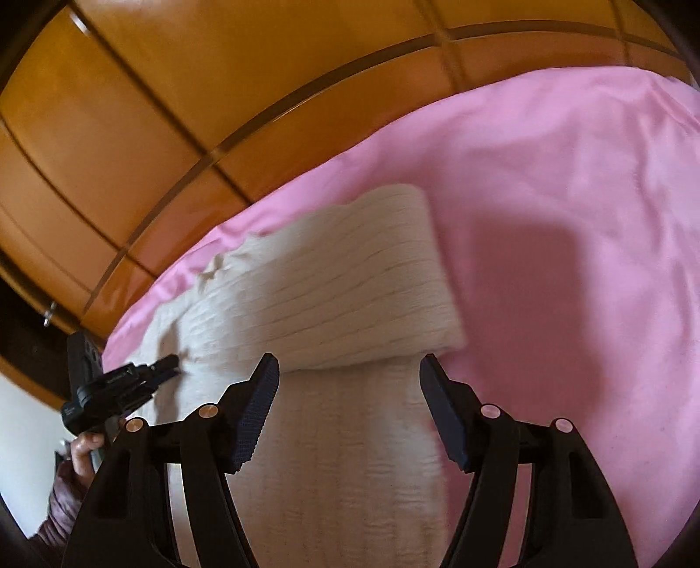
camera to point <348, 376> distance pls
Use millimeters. 185 mm
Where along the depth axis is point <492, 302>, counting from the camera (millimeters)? 164 mm
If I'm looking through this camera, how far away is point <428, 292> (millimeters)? 182 mm
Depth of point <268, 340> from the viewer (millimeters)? 221 mm
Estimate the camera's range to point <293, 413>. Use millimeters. 190 mm
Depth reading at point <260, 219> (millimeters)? 409 mm
